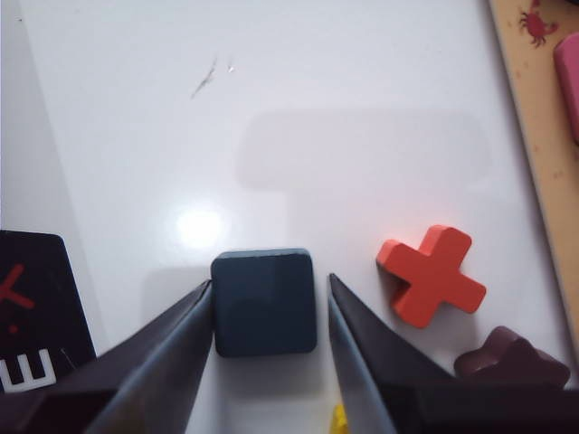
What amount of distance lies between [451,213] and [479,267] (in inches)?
0.86

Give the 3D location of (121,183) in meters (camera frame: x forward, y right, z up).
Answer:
(0.146, -0.061, 0.011)

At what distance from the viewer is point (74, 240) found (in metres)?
0.19

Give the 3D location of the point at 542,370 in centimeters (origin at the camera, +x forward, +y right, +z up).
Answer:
(14.0, 8.4, -5.2)

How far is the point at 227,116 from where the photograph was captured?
146 mm

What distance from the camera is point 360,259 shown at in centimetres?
14.9

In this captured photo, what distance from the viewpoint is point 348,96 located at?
5.74 inches

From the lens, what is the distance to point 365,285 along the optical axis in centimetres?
15.0

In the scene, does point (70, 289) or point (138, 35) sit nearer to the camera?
point (138, 35)

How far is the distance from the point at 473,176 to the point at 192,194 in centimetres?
10.1

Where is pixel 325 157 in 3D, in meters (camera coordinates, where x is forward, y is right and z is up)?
(0.147, 0.011, 0.021)

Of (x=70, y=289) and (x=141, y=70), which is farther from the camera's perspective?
(x=70, y=289)

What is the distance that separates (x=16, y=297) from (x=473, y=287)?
19.5 cm

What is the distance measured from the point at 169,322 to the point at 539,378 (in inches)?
4.95

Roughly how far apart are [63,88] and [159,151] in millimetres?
39

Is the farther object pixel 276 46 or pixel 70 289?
pixel 70 289

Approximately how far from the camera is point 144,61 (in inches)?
5.69

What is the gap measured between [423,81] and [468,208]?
48mm

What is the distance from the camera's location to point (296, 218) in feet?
0.49

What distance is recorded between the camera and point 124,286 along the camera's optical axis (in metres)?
0.15

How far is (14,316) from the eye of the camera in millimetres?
190
